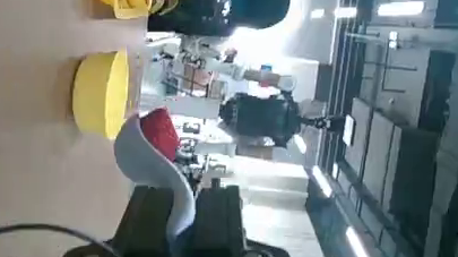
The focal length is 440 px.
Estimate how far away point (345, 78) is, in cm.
697.1
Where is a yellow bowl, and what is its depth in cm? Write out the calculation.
Location: (102, 75)
Edge pixels: (100, 53), (100, 134)
Span in pixels = 134 − 53 = 81 px
Physical span ≈ 10.0 cm
Depth = focal length × physical span / span in pixels = 440 × 10.0 / 81 = 54.3 cm
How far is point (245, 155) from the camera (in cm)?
264.7
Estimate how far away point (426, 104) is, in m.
5.737
